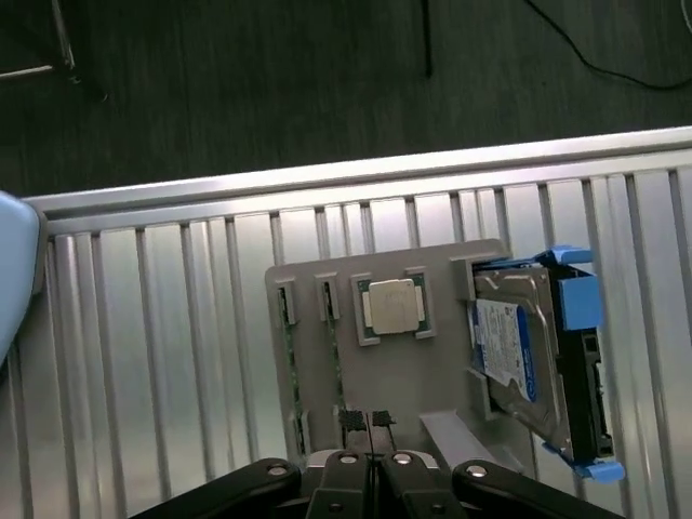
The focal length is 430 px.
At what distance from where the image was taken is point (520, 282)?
250mm

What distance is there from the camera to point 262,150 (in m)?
1.218

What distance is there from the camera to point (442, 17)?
1.256m

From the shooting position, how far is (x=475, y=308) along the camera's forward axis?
0.339m

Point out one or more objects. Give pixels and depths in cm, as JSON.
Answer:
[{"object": "ram", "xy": [336, 369], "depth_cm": 35.9}]

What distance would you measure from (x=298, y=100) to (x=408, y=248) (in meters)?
0.991

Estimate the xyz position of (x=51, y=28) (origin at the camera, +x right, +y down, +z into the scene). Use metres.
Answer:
(-0.840, -0.675, 1.204)

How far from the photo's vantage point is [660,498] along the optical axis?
37.0 cm

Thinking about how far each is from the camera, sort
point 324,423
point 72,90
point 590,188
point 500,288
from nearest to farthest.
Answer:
point 500,288 < point 324,423 < point 590,188 < point 72,90

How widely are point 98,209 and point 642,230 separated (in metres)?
0.486

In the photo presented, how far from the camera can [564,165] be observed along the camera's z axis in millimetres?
379

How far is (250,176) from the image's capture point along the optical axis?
0.375 m

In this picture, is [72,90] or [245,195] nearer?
[245,195]

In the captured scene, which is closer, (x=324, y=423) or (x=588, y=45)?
(x=324, y=423)

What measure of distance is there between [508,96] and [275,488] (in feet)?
4.492

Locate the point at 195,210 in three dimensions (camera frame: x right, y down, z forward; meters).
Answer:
(-0.132, -0.048, 0.373)

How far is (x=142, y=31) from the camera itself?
1.230m

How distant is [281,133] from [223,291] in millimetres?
943
